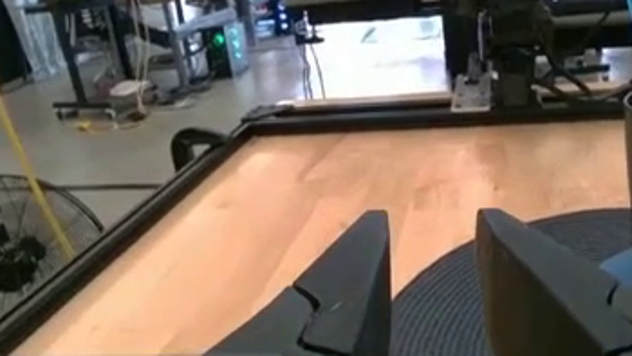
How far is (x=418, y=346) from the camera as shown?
0.368 m

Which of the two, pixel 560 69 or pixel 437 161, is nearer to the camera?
pixel 437 161

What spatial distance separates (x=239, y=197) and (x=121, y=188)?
2711mm

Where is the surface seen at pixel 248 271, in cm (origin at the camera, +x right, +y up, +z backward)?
(-5.4, -7.6, -49.5)

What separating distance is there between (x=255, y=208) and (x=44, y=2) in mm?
4335

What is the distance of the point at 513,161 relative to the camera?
61.0 cm

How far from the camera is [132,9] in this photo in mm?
4777

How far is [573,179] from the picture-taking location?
21.67 inches

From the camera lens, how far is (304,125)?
31.80 inches

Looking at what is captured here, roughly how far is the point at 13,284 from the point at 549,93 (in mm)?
1626

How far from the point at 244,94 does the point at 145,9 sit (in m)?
1.210

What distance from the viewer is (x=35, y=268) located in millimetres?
1782

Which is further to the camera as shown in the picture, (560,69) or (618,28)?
(618,28)

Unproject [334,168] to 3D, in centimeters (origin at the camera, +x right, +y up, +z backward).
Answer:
(2.3, 1.1, -67.3)

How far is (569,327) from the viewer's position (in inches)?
2.59

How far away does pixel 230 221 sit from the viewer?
589 mm

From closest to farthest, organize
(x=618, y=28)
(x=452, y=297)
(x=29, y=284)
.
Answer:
(x=452, y=297)
(x=618, y=28)
(x=29, y=284)

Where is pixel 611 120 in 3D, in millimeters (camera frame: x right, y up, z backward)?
(360, 69, -677)

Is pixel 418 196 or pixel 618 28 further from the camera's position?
pixel 618 28

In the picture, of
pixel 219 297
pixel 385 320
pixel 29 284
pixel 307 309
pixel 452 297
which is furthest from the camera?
pixel 29 284

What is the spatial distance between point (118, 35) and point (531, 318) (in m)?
5.261

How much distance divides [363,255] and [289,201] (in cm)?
52.8

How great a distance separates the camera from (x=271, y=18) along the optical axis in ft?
18.845
